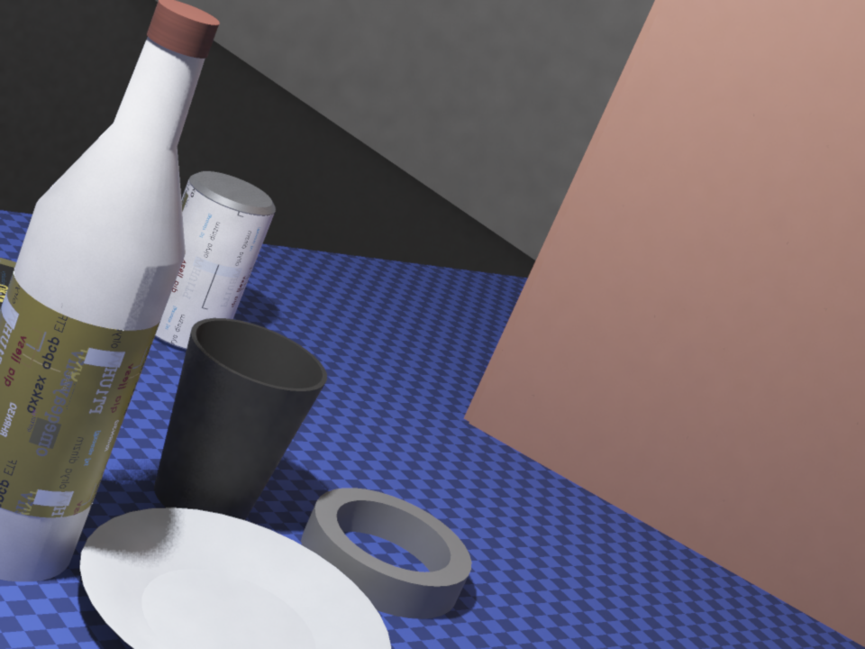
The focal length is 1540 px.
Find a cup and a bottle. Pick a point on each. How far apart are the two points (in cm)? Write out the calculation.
Cup: pixel (233, 415), depth ≈ 88.1 cm
Bottle: pixel (92, 302), depth ≈ 73.5 cm
Offset across the image ≈ 7.9 cm
Depth offset = 88.1 − 73.5 = 14.6 cm
Distance = √(offset across the image² + depth offset²) = √(7.9² + 14.6²) = 16.6 cm
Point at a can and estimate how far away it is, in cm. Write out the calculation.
Position in the image: (214, 251)
Edge pixels: (173, 347), (238, 179)
Span in pixels = √((238 − 173)² + (347 − 179)²) = 180 px
Physical span ≈ 13.2 cm
Depth = focal length × physical span / span in pixels = 1540 × 13.2 / 180 = 112.9 cm
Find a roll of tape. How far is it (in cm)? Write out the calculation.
Position in the image: (399, 531)
Edge pixels: (310, 517), (461, 589)
Span in pixels = √((461 − 310)² + (589 − 517)²) = 167 px
Physical span ≈ 10.1 cm
Depth = focal length × physical span / span in pixels = 1540 × 10.1 / 167 = 93.1 cm
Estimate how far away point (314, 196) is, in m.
4.44
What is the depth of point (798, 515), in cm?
114.2
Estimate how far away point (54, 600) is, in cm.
78.9
